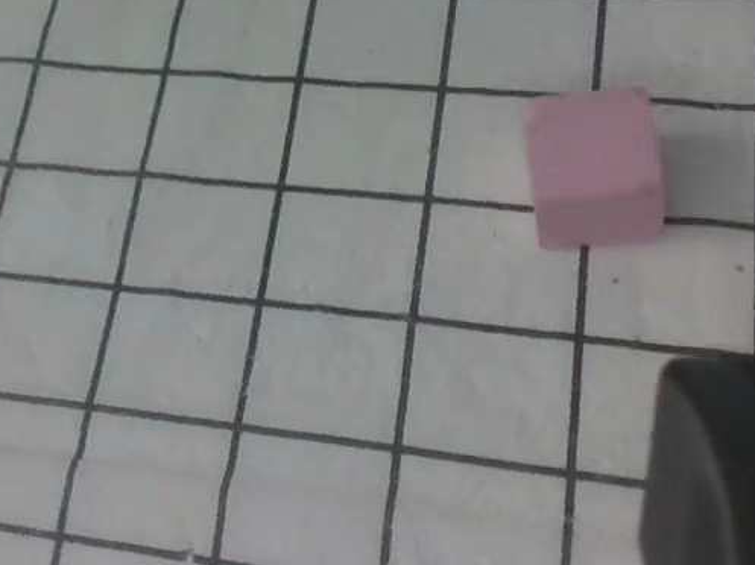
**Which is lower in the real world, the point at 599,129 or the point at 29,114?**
It's the point at 29,114.

